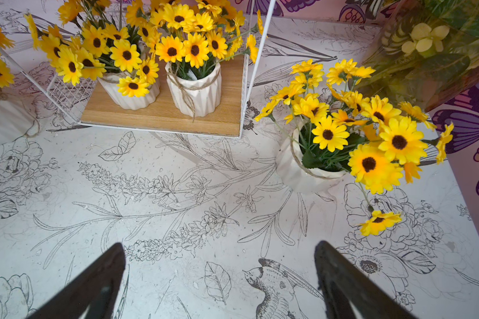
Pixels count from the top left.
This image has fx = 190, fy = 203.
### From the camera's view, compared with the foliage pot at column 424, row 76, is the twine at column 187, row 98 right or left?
left

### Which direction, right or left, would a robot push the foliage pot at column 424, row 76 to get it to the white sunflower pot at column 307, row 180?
left

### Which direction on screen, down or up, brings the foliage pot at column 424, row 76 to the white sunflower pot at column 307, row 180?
down

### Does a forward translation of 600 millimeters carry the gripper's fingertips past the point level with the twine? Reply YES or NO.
YES.

